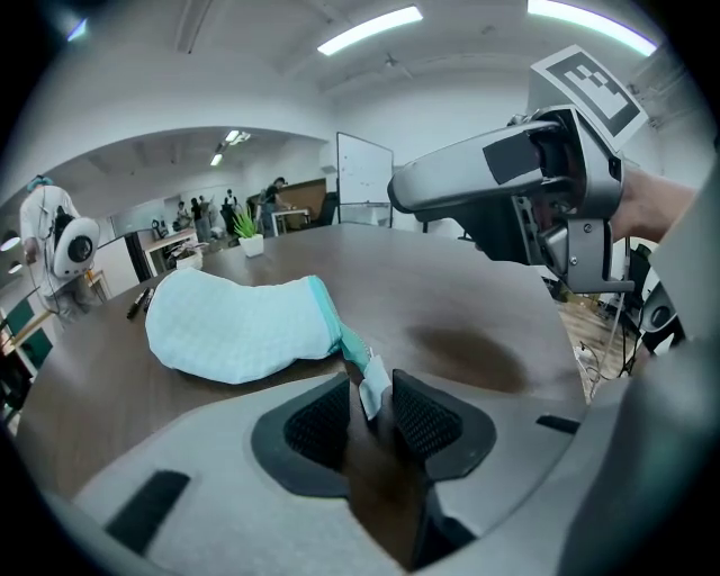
Prompt: Range to the point at <350, 201>?
Response: 82.3 in.

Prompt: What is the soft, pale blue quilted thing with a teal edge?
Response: An oven mitt

Prompt: Work out how far the point at <230, 213> is from the camera's viewpoint.
Response: 140.2 in.

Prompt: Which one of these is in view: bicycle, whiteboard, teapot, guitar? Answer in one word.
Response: Whiteboard

Prompt: Depth reading at the pouch @ <243, 327>?
Response: 5.2 in.

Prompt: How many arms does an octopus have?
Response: Eight arms

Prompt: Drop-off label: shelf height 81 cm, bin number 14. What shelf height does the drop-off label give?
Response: 81 cm

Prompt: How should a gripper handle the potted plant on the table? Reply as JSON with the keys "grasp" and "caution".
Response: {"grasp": "hold it by the sides of the pot", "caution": "keep it upright and avoid crushing the leaves"}

